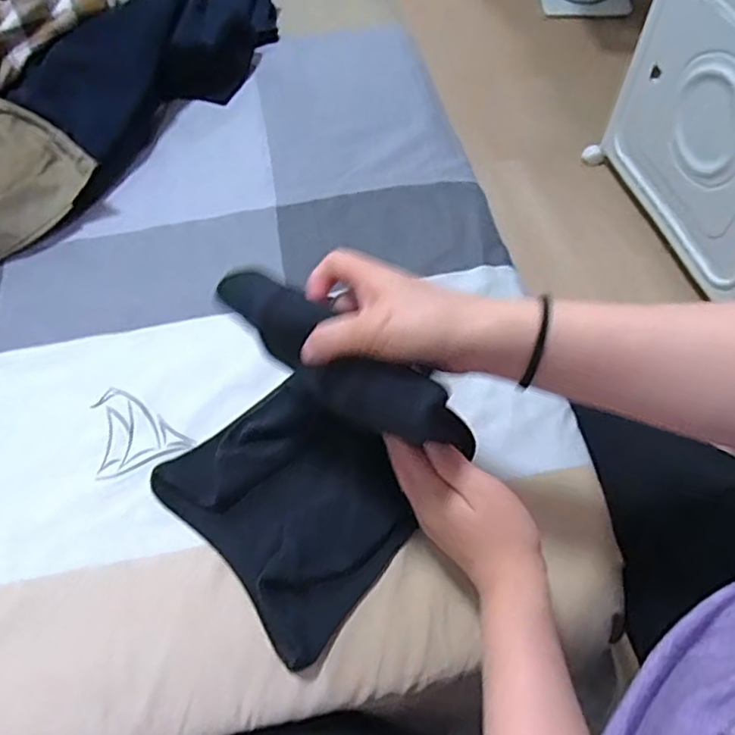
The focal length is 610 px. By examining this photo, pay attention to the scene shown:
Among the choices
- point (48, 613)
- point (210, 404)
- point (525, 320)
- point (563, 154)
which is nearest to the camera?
point (525, 320)

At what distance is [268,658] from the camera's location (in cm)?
48.0

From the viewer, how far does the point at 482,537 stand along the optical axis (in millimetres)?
413

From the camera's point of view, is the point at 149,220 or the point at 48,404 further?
the point at 149,220

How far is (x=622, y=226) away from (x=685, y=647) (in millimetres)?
1158

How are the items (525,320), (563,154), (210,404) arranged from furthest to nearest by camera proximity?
(563,154), (210,404), (525,320)

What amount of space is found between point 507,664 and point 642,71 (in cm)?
135.8

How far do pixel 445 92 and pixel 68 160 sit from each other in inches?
56.54

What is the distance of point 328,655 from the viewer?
0.464 meters

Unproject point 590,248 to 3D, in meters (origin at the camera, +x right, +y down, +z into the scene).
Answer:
(0.494, -0.262, 1.344)

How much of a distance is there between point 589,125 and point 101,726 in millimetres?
1865

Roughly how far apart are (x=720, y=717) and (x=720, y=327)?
0.753 feet

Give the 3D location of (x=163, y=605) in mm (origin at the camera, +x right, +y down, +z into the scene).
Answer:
(-167, 194, 496)

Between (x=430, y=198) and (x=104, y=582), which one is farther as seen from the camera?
(x=430, y=198)

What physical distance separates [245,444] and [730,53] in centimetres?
110.2

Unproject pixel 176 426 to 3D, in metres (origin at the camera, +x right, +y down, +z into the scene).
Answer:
(-0.177, 0.055, 0.565)

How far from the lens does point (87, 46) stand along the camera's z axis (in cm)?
72.8

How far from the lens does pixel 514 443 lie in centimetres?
55.0

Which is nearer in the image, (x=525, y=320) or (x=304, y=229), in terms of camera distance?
(x=525, y=320)

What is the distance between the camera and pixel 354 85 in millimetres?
810

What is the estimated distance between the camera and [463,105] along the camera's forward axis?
1.849 meters

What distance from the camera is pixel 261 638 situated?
0.485 metres

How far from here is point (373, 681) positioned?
46.5 cm
